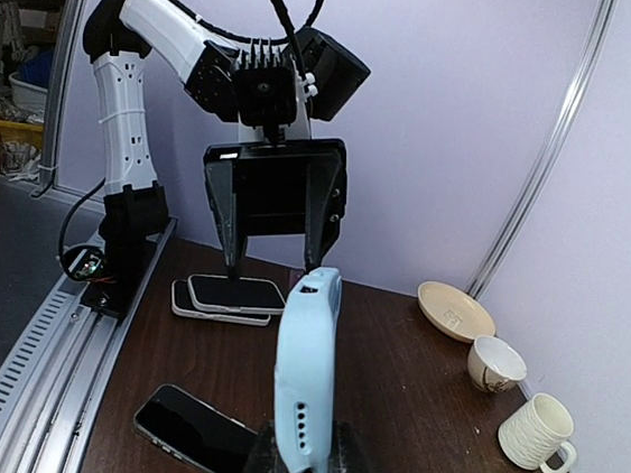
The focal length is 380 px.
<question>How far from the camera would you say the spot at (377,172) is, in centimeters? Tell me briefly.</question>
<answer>The range from the camera to the spot at (377,172) is 73.9 cm.</answer>
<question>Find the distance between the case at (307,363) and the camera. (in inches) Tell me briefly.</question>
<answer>The depth of the case at (307,363) is 2.8 in.</answer>
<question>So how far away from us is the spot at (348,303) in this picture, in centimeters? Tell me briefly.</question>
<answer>The range from the camera to the spot at (348,303) is 70.3 cm.</answer>
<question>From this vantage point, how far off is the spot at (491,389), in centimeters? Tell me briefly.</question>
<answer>In camera coordinates, the spot at (491,389) has a depth of 56.9 cm.</answer>
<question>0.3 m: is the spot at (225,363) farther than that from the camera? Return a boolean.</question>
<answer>true</answer>
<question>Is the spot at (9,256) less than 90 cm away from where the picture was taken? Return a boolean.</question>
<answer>true</answer>
